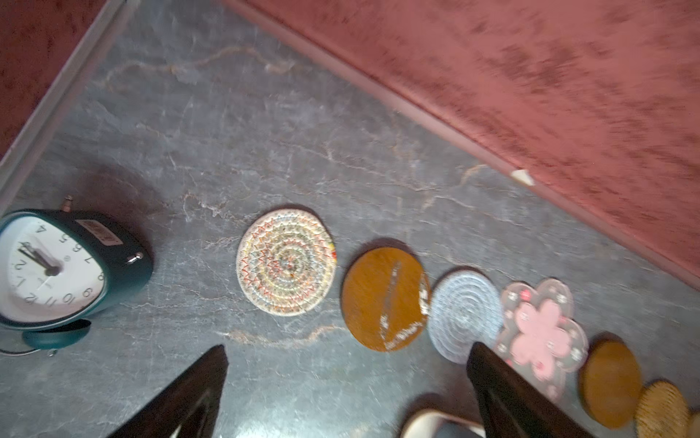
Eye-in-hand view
From the image, the width of the pale spiral disc at x=286, y=262 is estimated at eleven centimetres.
Between the clock at x=68, y=272 and the pale spiral disc at x=286, y=262, the one lying at greater depth is the pale spiral disc.
The Euclidean distance from the pale spiral disc at x=286, y=262 to the clock at x=68, y=272 measures seventeen centimetres.
